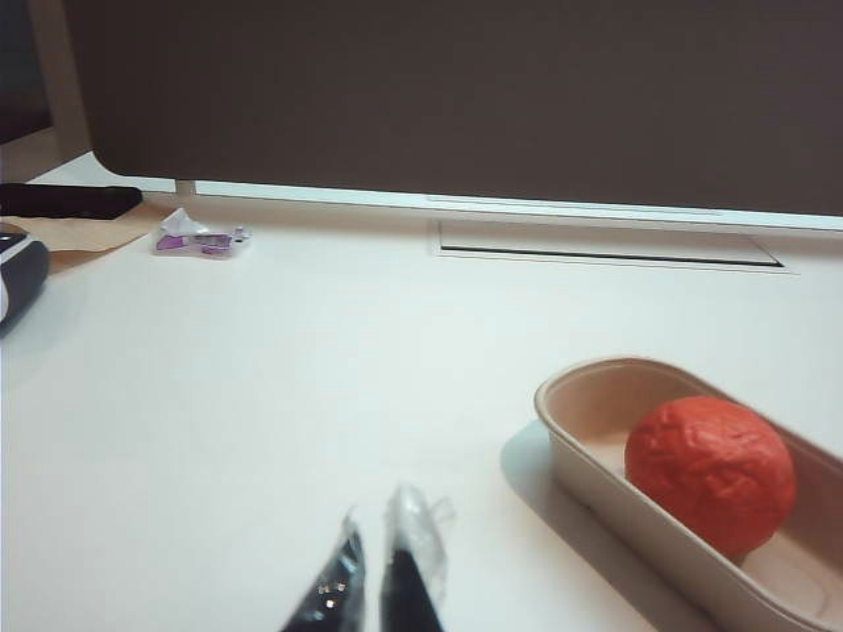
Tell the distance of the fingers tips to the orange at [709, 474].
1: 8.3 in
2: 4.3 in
1: 8.3 in

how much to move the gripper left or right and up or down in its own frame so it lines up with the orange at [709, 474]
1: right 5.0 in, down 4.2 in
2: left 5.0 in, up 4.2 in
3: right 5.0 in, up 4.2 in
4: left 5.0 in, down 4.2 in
1: right 5.0 in, down 4.2 in

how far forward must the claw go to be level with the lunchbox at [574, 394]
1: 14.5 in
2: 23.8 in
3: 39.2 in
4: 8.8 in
4: 8.8 in

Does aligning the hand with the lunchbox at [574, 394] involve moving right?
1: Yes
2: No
1: Yes

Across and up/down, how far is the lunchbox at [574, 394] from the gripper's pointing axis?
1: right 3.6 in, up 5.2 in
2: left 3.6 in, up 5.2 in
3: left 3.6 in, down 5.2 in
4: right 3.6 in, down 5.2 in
4: right 3.6 in, down 5.2 in

